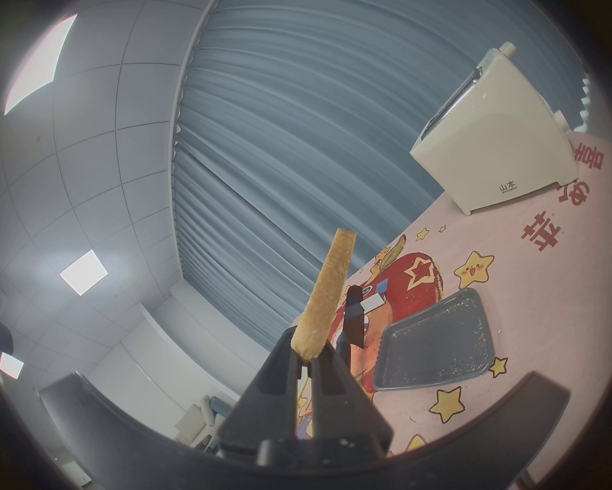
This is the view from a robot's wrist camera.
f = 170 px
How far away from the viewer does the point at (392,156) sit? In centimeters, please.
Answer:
around 75 cm
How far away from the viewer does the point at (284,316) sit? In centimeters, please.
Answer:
around 203 cm
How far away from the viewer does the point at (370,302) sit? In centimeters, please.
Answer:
around 33 cm
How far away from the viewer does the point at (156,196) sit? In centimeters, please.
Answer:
around 158 cm
